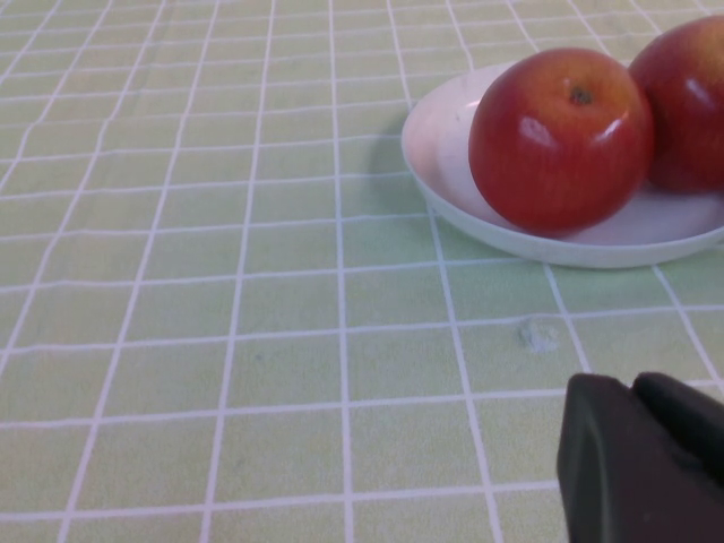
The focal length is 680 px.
### Looking at this photo, what's the depth of the white plate located at (453, 170)?
The depth at the white plate located at (453, 170) is 38.1 cm.

### Looking at this photo, what's the depth of point (252, 139)?
The depth at point (252, 139) is 41.9 cm.

### Looking at this photo, what's the depth of point (324, 306)?
The depth at point (324, 306) is 30.8 cm.

### Looking at this photo, what's the depth of point (203, 480)?
The depth at point (203, 480) is 24.5 cm.

